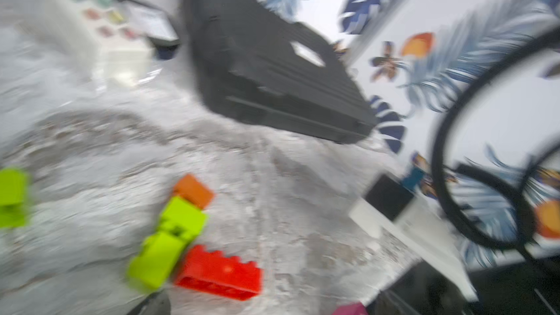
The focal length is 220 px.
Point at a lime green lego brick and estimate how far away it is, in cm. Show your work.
Location: (150, 267)
Endpoints: (142, 249), (172, 269)
Size in pixels = √((172 - 142)² + (269 - 249)²) = 36 px
Physical size ≈ 2.4 cm
Distance = focal length × physical size / size in pixels = 220 × 2.4 / 36 = 14.7 cm
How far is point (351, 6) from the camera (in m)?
0.668
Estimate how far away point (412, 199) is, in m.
0.165
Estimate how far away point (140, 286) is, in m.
0.162
